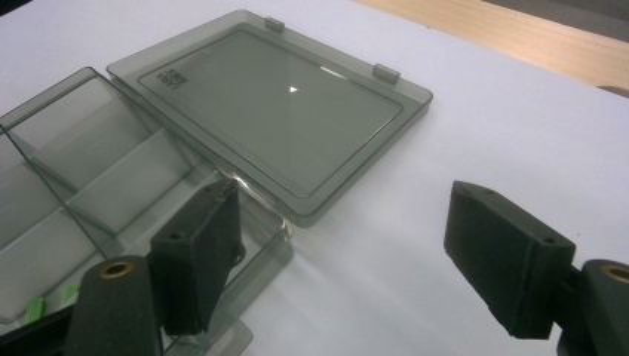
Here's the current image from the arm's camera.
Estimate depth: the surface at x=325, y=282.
17.4 centimetres

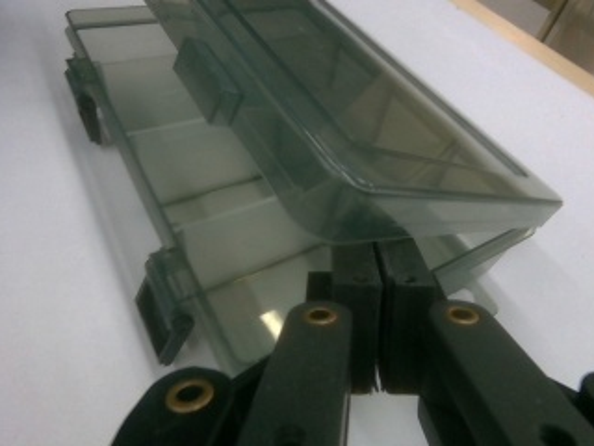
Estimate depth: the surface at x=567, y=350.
16.1 centimetres

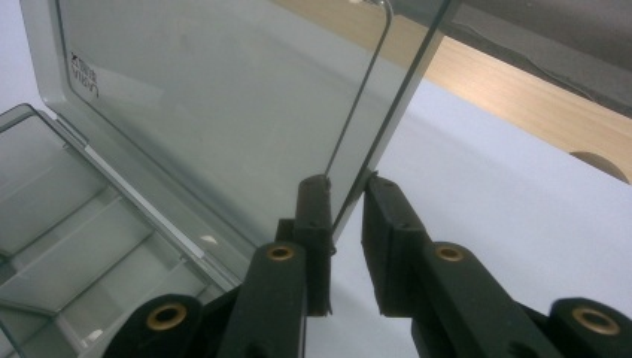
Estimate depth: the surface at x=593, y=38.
146.9 centimetres

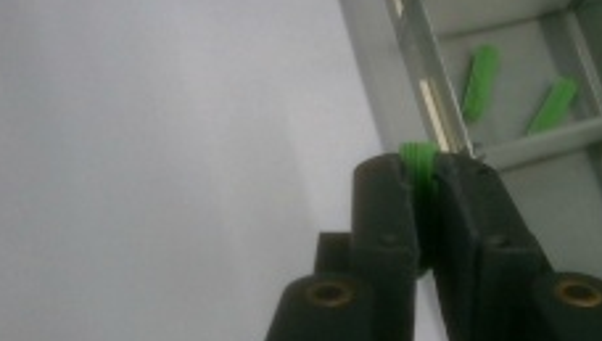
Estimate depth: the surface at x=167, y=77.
19.1 centimetres

